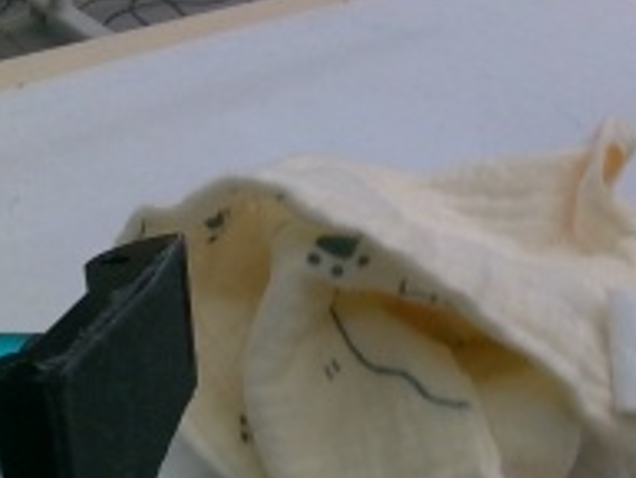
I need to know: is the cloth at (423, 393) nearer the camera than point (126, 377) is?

No

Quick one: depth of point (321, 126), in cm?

33.4 centimeters or so.

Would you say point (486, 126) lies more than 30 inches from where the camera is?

No

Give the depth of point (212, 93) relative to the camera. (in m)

0.356 meters from the camera.

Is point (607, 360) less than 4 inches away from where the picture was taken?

No

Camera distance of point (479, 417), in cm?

Its depth is about 15.9 centimeters.

